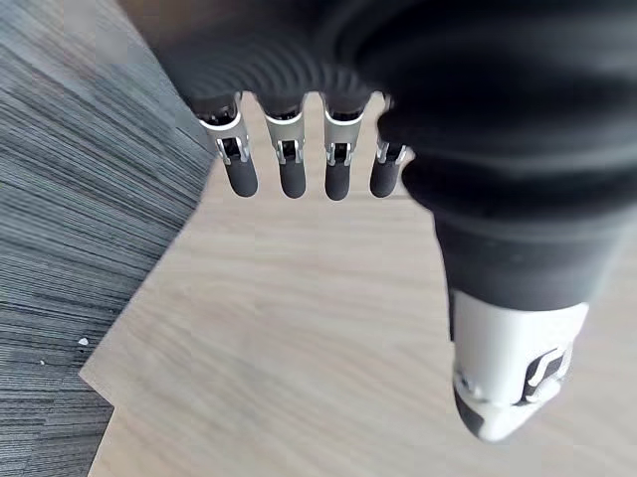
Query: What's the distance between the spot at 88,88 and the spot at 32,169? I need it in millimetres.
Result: 176 millimetres.
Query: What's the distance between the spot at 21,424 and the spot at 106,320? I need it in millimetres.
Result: 205 millimetres.
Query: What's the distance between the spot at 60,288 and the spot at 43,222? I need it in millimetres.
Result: 121 millimetres.
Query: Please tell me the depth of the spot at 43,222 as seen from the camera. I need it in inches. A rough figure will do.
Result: 20 inches.
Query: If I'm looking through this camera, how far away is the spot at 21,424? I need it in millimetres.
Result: 504 millimetres.
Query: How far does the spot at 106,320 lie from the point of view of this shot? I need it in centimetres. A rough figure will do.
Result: 60 centimetres.
